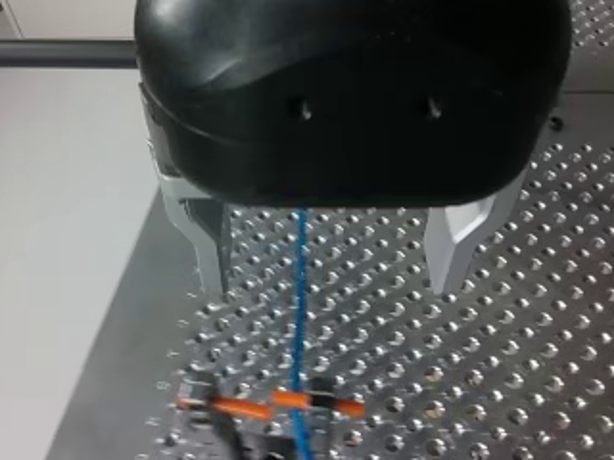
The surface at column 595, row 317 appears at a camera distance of 33.6cm.
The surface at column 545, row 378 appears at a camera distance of 31.3cm.
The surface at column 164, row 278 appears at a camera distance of 37.0cm.
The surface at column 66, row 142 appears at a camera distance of 152.6cm.
